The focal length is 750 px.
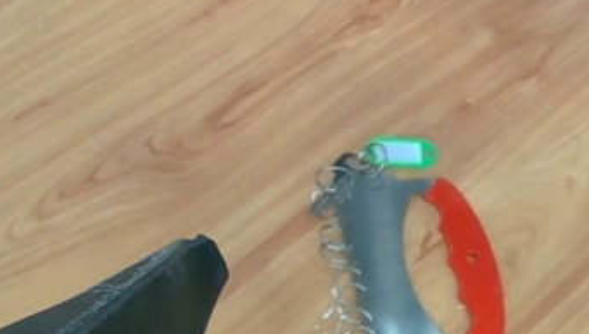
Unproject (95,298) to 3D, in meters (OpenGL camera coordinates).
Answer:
(-0.029, -0.019, -0.117)

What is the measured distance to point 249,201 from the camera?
0.477 metres

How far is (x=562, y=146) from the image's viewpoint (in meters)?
0.493

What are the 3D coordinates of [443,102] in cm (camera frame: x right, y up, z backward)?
(10.4, 4.4, -51.2)

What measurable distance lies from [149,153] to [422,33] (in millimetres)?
210

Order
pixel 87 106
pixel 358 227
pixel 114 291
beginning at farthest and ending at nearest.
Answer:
pixel 87 106, pixel 358 227, pixel 114 291

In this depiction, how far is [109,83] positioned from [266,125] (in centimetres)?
10.9

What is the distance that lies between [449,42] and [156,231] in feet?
0.803

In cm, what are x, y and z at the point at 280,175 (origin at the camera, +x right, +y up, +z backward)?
(-0.7, -0.6, -48.6)

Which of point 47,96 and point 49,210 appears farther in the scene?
point 47,96

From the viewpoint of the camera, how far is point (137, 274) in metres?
0.128

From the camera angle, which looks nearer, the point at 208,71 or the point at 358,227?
the point at 358,227

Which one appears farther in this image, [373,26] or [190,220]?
[373,26]

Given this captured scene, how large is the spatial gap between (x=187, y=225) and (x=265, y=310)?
73mm

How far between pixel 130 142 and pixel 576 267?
294mm

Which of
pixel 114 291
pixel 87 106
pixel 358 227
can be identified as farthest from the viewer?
pixel 87 106

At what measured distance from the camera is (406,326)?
0.430 m

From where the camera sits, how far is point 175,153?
0.496 m

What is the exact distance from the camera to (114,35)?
0.546 m

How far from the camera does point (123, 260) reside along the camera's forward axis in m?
0.459

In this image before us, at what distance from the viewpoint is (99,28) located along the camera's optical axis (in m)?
0.549

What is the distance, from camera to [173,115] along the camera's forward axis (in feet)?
1.675

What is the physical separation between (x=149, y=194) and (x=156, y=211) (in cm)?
1.3
